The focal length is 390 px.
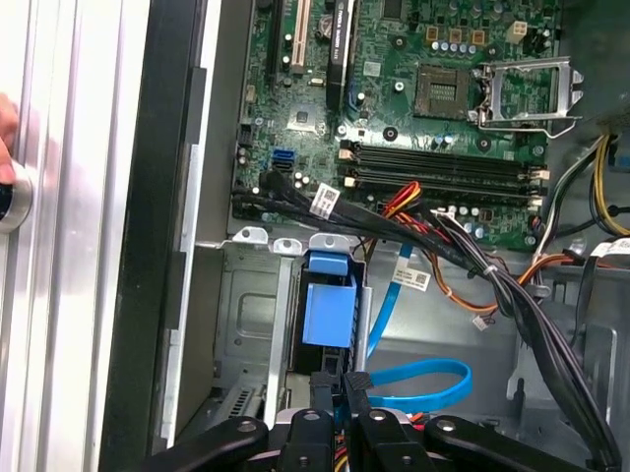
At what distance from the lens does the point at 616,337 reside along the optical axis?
22.0cm

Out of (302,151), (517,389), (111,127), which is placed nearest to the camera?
(517,389)

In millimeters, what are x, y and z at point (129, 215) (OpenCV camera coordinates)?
(-72, -10, 154)

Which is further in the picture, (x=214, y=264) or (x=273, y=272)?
(x=273, y=272)

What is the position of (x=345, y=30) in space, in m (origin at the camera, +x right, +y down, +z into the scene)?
(0.020, -0.132, 0.244)

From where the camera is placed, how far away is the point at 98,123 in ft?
1.095

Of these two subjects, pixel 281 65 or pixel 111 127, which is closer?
pixel 281 65

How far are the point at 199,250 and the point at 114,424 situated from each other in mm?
76

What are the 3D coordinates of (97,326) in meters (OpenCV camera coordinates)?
(-0.183, 0.074, 0.331)

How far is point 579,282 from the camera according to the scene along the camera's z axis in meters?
0.247

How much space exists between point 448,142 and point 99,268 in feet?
1.005

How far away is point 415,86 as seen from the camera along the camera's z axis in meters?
0.312

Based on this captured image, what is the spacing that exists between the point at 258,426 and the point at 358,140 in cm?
24.9

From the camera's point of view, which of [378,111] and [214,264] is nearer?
[214,264]

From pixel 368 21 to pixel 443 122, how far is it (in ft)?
0.337

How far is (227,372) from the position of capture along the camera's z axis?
0.321 m

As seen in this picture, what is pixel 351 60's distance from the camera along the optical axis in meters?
0.254

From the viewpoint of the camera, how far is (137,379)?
0.501ft

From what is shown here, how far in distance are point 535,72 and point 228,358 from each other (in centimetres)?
34.0

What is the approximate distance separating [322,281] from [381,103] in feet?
0.646

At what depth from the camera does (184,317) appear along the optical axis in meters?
0.161

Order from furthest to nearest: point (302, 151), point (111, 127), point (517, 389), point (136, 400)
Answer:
1. point (111, 127)
2. point (302, 151)
3. point (517, 389)
4. point (136, 400)

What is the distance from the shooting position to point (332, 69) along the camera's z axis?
9.65 inches
